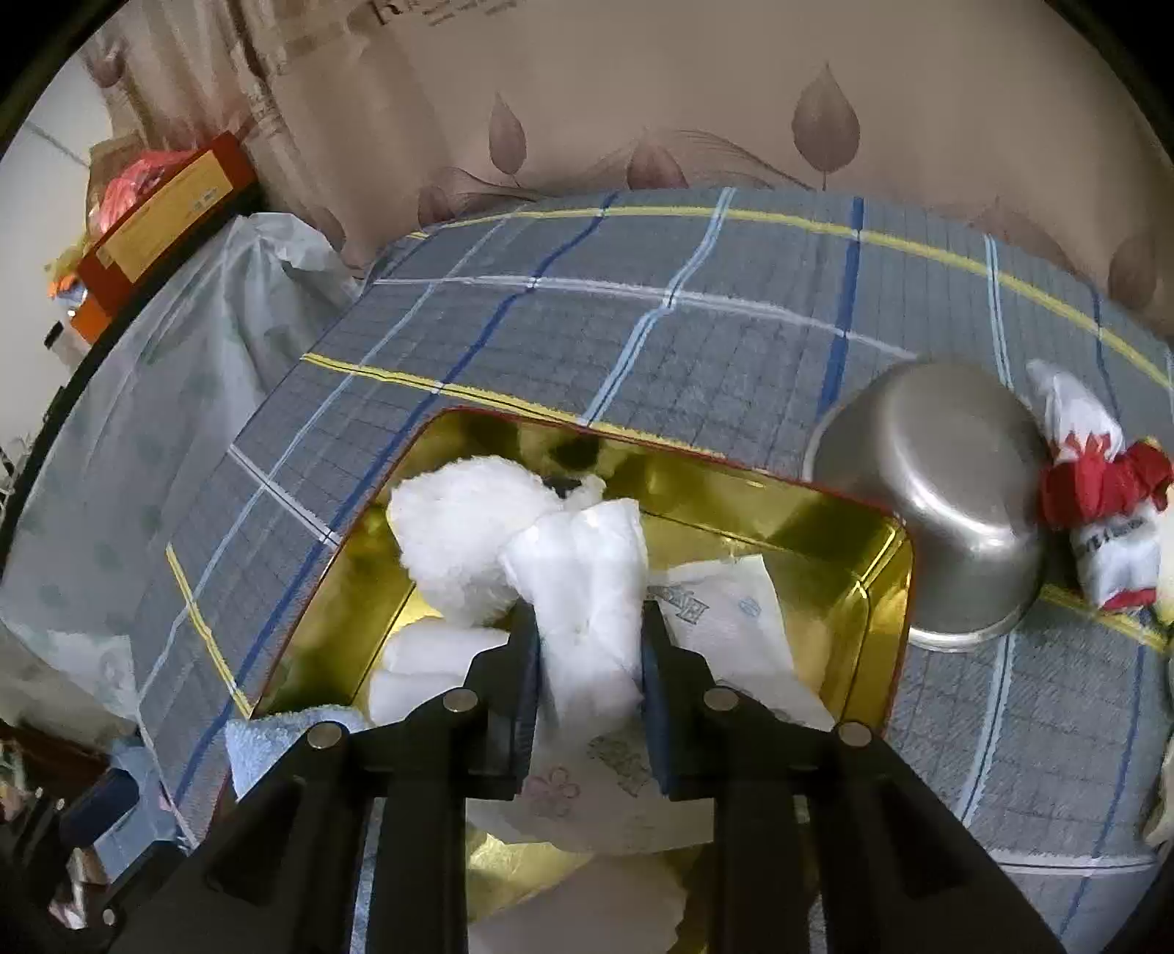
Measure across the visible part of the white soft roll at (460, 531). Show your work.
Real size ≈ 5.2 cm
Edge pixels: (425, 599), (499, 457)
Size in pixels = sqrt((499 - 425)^2 + (599 - 457)^2) = 160 px
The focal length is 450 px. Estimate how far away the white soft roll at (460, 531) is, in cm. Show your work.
Distance from the camera = focal length * real size / size in pixels = 450 * 5.2 / 160 = 14.6 cm
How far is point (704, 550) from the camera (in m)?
0.16
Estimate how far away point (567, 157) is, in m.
0.33
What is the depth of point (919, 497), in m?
0.11
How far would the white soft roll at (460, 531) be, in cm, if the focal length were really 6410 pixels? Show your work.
Distance from the camera = focal length * real size / size in pixels = 6410 * 5.2 / 160 = 208.3 cm
